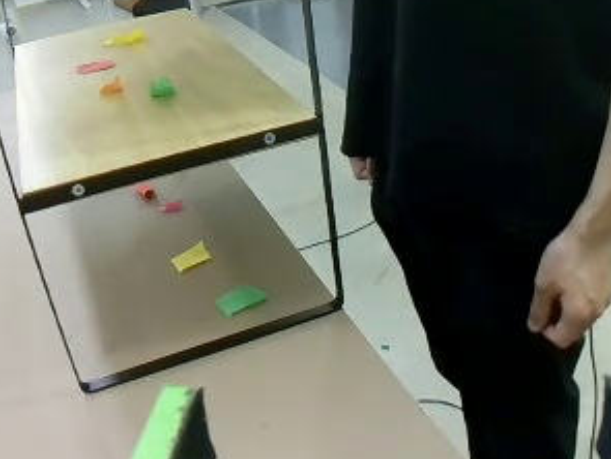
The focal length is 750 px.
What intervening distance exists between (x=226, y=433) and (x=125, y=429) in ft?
0.236

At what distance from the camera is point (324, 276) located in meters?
2.128

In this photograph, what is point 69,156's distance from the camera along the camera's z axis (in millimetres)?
488

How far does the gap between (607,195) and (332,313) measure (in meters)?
0.229

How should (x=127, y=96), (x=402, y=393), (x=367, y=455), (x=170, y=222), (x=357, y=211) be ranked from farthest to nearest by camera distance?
(x=357, y=211) → (x=170, y=222) → (x=127, y=96) → (x=402, y=393) → (x=367, y=455)

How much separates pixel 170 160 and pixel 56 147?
95 mm

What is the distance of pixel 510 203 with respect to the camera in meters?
0.619

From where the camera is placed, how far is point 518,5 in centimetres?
52.7

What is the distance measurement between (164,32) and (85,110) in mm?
216

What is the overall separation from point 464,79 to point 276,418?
30.6 cm

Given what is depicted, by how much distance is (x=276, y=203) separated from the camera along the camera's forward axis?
2565 mm

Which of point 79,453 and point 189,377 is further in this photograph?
point 189,377

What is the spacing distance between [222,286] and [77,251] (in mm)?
170

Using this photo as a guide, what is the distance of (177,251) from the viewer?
0.684 metres

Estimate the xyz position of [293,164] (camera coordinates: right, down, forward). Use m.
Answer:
(-0.048, -0.245, 2.809)

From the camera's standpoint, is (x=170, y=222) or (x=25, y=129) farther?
(x=170, y=222)

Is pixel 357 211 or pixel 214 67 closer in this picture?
pixel 214 67

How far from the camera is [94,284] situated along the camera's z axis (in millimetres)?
649

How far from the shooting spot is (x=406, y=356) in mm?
1761

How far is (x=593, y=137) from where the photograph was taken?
1.844 ft

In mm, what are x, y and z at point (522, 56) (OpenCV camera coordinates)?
(167, -133, 547)

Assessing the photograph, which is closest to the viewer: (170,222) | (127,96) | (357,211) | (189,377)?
(189,377)

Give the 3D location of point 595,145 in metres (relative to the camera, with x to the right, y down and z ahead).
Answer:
(0.233, -0.066, 0.566)
